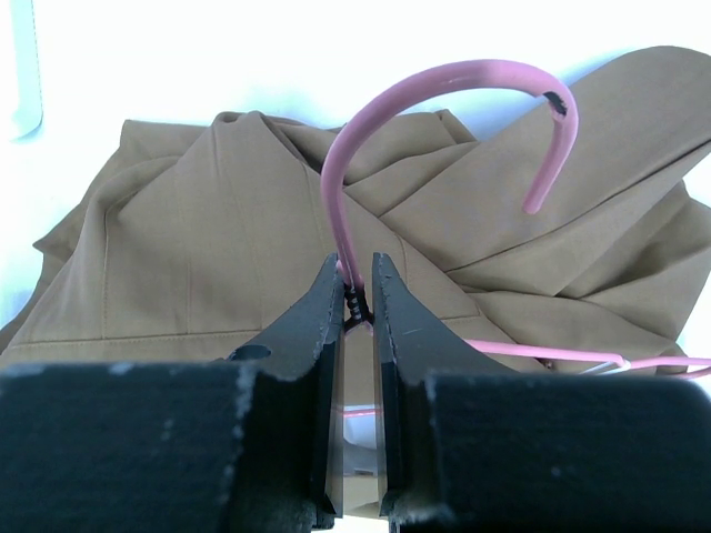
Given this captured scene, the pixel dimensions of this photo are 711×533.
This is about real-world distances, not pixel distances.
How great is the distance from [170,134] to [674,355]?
382 millimetres

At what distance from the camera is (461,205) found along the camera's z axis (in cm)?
27.7

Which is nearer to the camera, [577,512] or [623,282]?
[577,512]

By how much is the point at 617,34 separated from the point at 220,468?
0.39 m

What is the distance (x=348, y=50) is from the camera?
32.9 centimetres

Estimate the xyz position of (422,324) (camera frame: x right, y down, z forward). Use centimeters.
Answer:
(1.3, 1.1, 9.1)

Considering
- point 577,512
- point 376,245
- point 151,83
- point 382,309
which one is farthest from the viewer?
point 151,83

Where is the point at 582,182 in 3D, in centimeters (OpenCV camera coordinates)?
(14.1, -5.6, 27.4)

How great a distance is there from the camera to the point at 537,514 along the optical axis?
0.106 feet

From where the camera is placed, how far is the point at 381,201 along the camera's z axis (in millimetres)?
284

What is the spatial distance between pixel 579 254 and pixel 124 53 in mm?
373

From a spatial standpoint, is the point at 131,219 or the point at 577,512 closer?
the point at 577,512

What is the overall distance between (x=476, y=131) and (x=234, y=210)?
0.18 m

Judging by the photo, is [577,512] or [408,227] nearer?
[577,512]

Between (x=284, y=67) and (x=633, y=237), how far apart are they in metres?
0.28

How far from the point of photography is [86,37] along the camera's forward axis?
13.79 inches

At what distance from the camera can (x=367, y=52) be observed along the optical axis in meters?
0.33

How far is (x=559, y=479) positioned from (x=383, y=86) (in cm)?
32.7

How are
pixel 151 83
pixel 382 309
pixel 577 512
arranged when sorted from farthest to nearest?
pixel 151 83
pixel 382 309
pixel 577 512

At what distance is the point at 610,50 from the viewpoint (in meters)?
0.31

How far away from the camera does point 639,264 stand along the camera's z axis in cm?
28.3

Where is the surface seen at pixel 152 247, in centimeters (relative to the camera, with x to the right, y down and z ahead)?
(-13.2, -1.5, 27.5)

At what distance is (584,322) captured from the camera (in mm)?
273
